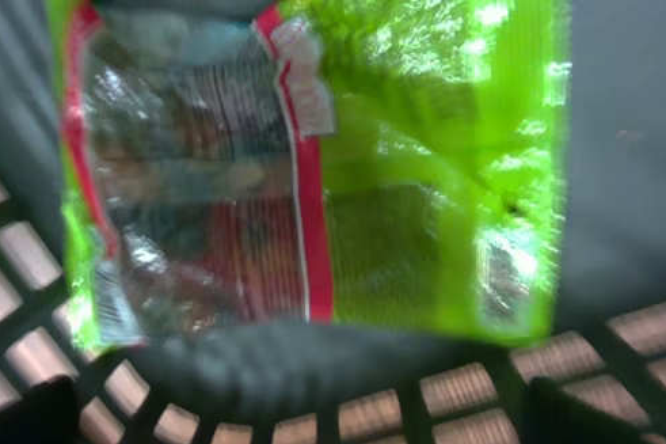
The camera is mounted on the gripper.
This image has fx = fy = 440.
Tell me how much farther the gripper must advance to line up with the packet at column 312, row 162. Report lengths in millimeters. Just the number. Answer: 74
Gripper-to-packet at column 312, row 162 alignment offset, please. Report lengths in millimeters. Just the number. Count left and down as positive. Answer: [-8, -32]
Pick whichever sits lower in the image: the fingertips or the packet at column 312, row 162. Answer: the fingertips
